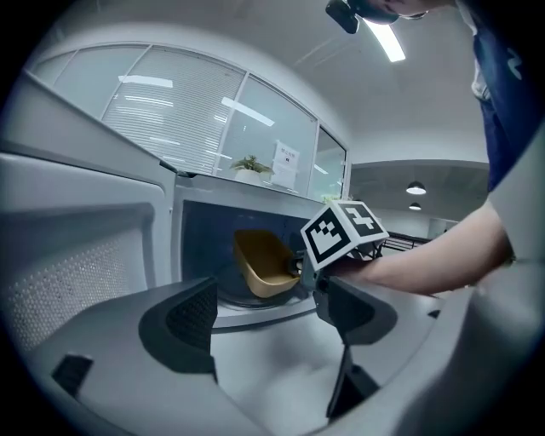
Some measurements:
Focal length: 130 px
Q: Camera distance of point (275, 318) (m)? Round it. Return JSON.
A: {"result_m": 0.21}
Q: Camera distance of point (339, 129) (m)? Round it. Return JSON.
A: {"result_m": 1.80}
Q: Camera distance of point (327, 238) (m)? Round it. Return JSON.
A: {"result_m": 0.14}
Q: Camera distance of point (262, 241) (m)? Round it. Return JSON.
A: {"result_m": 0.34}
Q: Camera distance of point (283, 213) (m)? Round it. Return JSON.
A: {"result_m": 0.19}
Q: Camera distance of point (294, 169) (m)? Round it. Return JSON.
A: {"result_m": 1.39}
